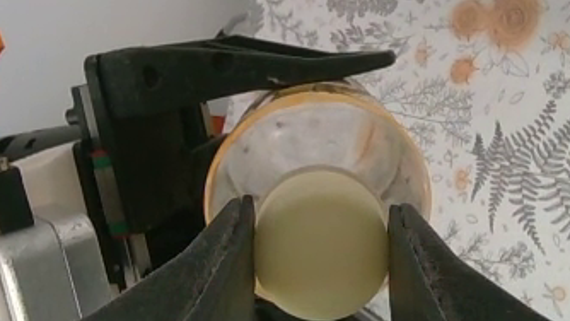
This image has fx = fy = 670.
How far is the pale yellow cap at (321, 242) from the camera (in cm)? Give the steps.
Physical size ~ 3.3 cm
Opposite edges: (321, 169), (321, 320)
Size in pixels = 320 - 169 = 151 px
Depth = focal length * physical size / size in pixels = 670 * 3.3 / 151 = 14.6 cm
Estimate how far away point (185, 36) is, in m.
0.794
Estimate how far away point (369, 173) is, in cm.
17.2
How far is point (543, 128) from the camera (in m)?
0.442
